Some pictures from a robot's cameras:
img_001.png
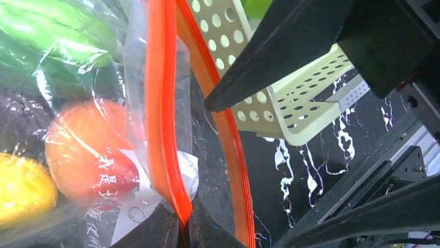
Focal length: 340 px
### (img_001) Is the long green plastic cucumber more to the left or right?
Left

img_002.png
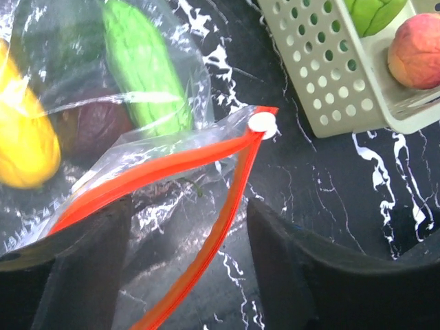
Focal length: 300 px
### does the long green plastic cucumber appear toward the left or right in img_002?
Left

